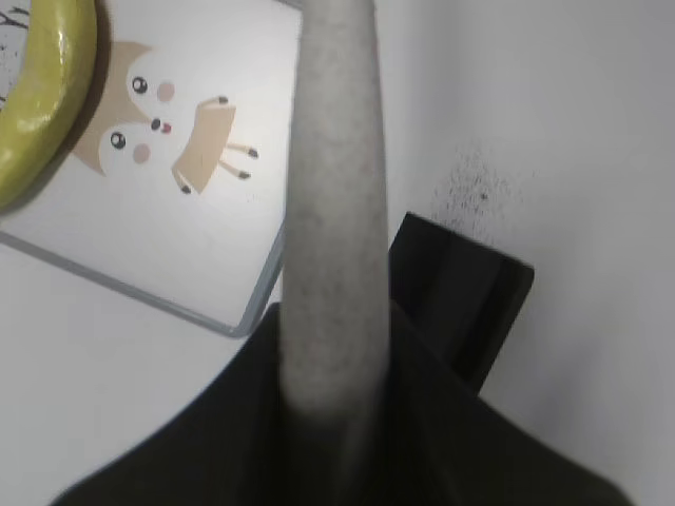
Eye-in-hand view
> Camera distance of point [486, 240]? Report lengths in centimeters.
Roughly 33.0 cm.
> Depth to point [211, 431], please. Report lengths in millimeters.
Point [211, 431] sits about 70 mm away.
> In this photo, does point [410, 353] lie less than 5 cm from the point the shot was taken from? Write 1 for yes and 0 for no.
0
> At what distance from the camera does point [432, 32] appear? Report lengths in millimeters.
Point [432, 32] sits about 321 mm away.
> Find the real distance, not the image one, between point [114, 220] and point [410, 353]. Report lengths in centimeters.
~29.7 cm
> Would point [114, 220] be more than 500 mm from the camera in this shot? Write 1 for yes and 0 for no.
0
